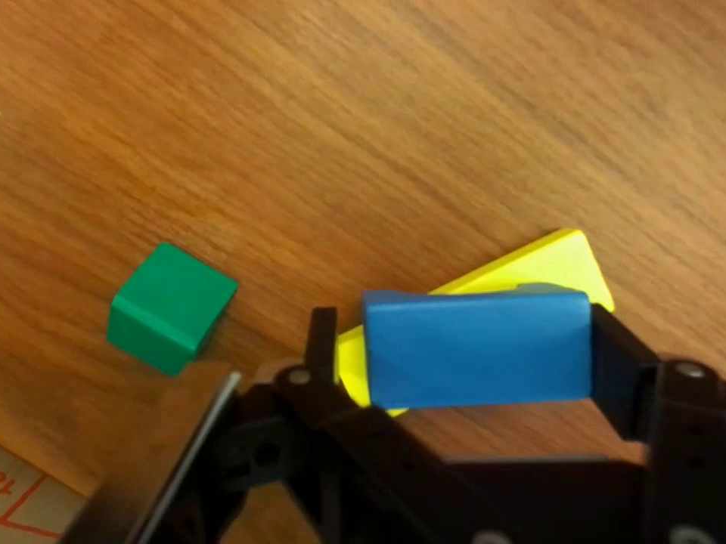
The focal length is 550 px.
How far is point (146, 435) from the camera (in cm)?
9.8
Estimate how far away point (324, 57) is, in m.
0.186
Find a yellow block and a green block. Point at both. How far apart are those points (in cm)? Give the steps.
Yellow block: pixel (556, 259), depth: about 17.9 cm
Green block: pixel (173, 297), depth: about 17.6 cm
Gap in the image plane: about 12.3 cm
Depth gap = 17.9 - 17.6 = 0.3 cm
Total distance = sqrt(gap in the image plane^2 + depth gap^2) = sqrt(12.3^2 + 0.3^2) = 12.3 cm
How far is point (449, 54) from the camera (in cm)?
18.7
